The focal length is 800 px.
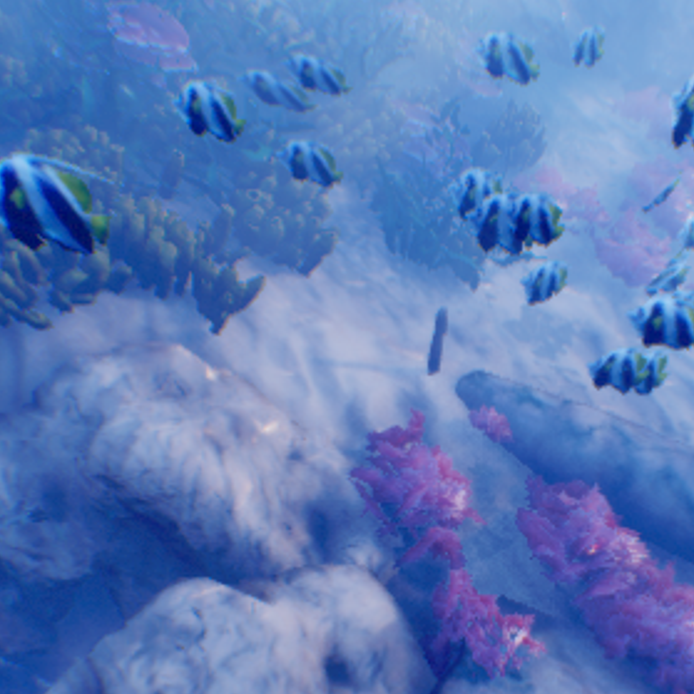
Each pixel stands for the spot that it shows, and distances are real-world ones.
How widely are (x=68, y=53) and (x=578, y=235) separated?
7.50m

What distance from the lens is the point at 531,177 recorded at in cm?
1447

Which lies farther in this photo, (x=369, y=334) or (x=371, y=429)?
(x=369, y=334)

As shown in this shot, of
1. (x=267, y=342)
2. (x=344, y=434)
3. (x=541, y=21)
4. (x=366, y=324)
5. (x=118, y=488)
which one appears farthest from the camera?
(x=541, y=21)

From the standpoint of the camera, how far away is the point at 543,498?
770 centimetres

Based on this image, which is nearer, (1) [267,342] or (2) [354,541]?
(2) [354,541]

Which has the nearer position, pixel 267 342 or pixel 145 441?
pixel 145 441

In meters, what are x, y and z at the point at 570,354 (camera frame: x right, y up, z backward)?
(3.11, -0.11, -10.84)

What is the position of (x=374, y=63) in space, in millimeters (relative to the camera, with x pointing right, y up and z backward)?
(561, 4090, -13200)

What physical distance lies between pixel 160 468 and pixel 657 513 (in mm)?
5112

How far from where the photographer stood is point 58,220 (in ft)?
16.9

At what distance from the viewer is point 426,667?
6.45m

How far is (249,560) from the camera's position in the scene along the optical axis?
6.96m

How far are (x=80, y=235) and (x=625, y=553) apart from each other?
5.49 metres

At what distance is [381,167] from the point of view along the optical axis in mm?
12671

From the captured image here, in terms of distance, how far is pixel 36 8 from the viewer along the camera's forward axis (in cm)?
1189

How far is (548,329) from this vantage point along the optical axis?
11.2 meters

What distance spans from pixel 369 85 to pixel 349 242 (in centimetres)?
294

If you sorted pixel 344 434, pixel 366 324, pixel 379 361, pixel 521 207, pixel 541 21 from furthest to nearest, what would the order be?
pixel 541 21, pixel 366 324, pixel 379 361, pixel 344 434, pixel 521 207

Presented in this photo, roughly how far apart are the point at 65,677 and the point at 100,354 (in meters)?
2.96

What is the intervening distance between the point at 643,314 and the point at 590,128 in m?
11.5

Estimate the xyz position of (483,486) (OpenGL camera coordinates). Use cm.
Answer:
(147, -150, -836)

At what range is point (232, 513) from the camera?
6964 millimetres
